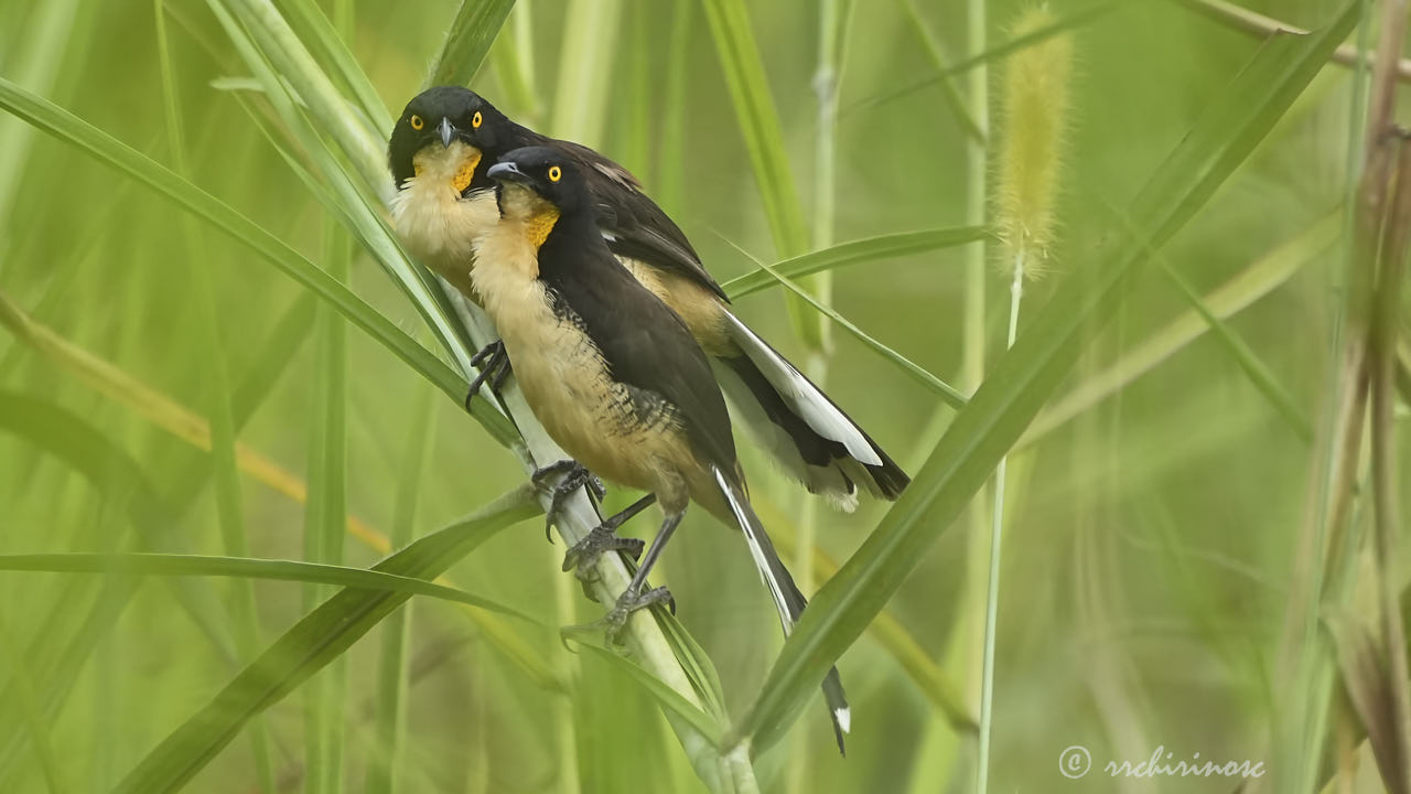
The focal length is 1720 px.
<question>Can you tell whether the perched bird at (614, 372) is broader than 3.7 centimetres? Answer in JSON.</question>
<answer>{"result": true}</answer>
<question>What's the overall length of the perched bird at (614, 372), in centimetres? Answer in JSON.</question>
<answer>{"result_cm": 21.0}</answer>
